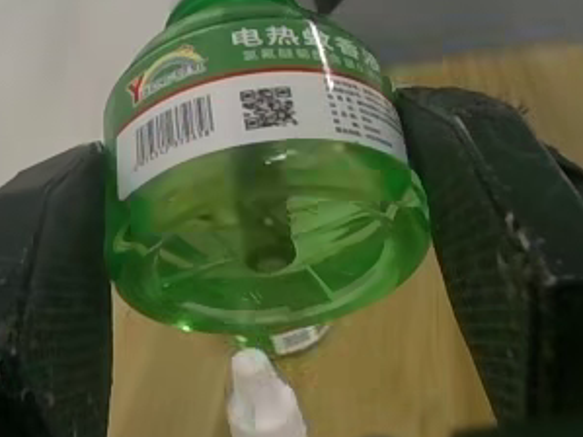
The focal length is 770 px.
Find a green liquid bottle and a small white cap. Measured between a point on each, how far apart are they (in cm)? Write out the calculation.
Green liquid bottle: pixel (268, 203), depth: about 9.1 cm
Small white cap: pixel (264, 418), depth: about 28.2 cm
Difference in the image plane: about 10.4 cm
Depth difference = 28.2 - 9.1 = 19.1 cm
Straight-line distance = sqrt(difference in the image plane^2 + depth difference^2) = sqrt(10.4^2 + 19.1^2) = 21.7 cm
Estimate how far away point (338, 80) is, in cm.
9.6
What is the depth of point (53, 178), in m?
0.09
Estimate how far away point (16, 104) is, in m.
0.42
